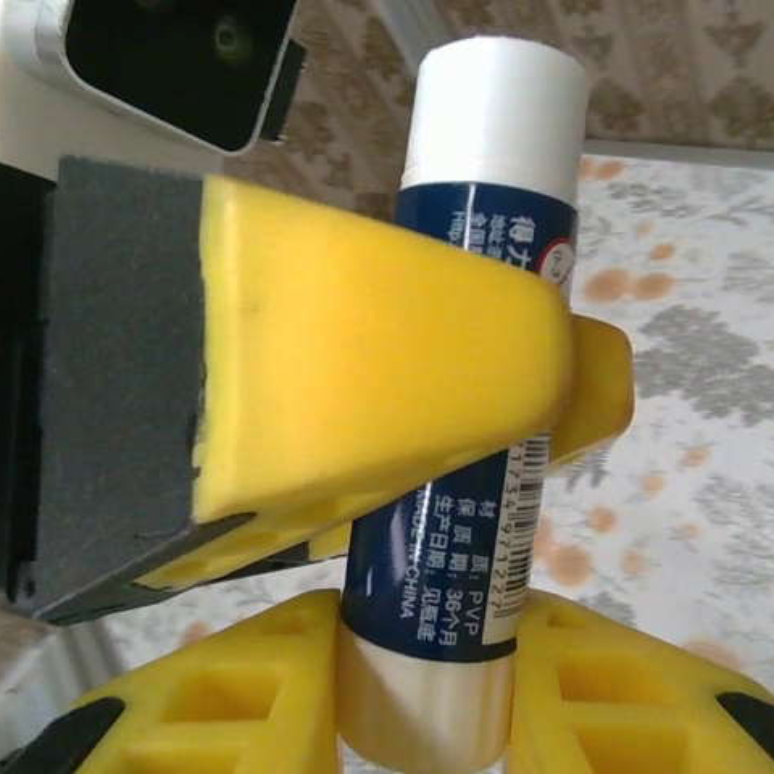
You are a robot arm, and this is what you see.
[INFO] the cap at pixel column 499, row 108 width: 2.1 cm
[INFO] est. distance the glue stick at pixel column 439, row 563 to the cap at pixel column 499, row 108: 5.5 cm
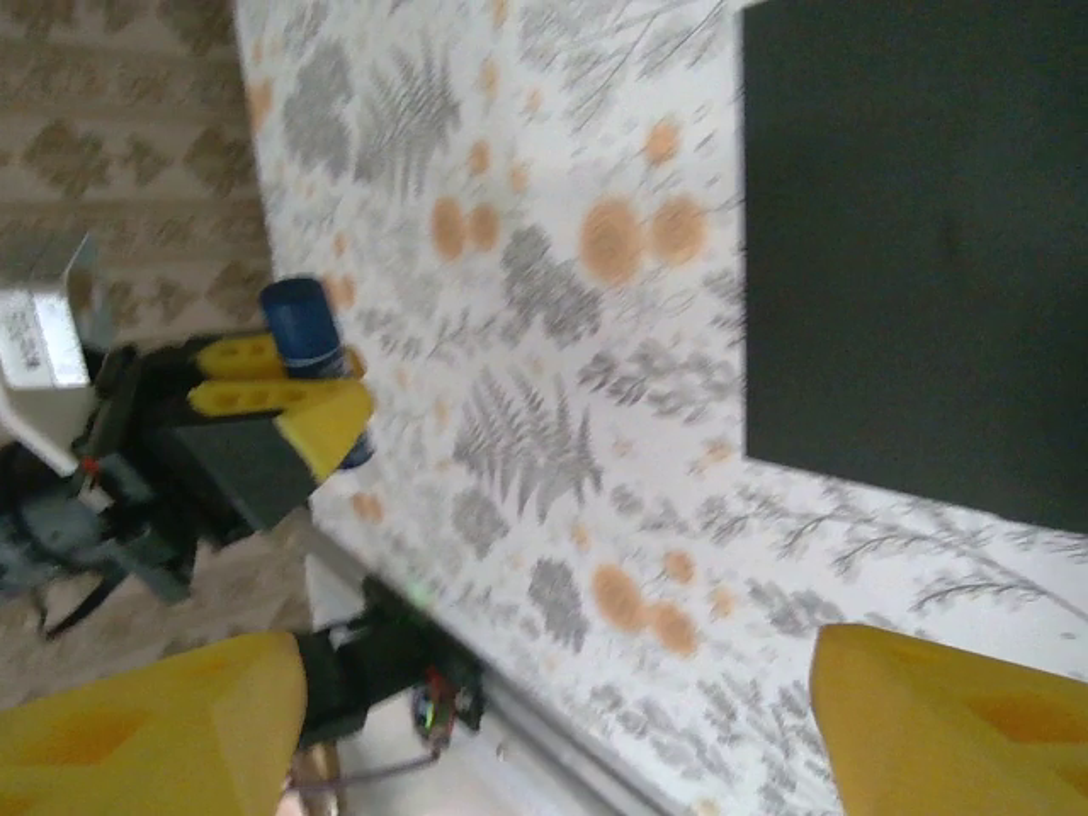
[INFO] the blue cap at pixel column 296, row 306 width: 2.4 cm
